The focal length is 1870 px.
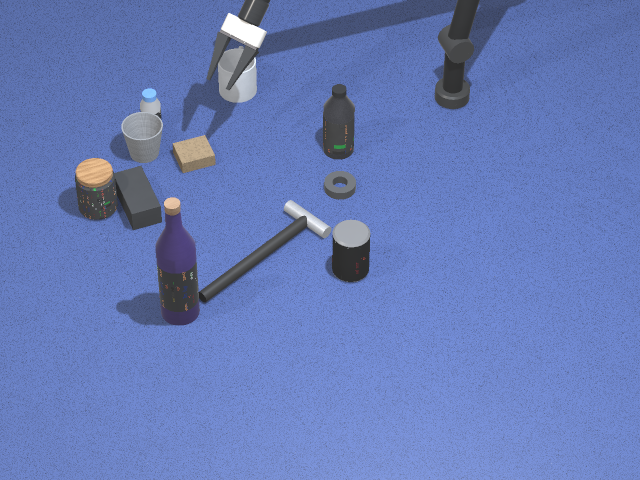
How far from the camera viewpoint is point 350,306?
3.662 meters

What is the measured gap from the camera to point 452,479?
3.376 meters

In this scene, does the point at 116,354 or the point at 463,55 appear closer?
the point at 116,354

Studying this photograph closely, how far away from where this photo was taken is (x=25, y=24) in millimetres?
4245

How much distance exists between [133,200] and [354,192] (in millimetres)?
459

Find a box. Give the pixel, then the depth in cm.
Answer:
(137, 198), 379.6 cm

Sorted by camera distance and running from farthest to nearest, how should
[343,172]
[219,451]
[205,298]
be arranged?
1. [343,172]
2. [205,298]
3. [219,451]

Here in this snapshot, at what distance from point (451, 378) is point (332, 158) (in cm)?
63.7

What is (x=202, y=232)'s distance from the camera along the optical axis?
3.798m

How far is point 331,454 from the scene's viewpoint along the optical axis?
3414 millimetres

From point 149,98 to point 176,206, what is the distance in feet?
1.825

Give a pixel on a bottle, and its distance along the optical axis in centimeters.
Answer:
[338, 124], 387.2 centimeters

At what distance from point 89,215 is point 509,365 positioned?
0.915 metres

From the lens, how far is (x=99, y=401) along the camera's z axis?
11.472 ft

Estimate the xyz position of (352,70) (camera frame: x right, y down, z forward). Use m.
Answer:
(0.072, -0.376, 4.141)

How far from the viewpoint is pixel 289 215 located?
12.573ft

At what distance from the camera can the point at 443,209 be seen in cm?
384.6

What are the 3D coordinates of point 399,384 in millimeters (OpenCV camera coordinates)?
(150, 273, 3527)

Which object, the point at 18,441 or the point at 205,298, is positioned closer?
the point at 18,441
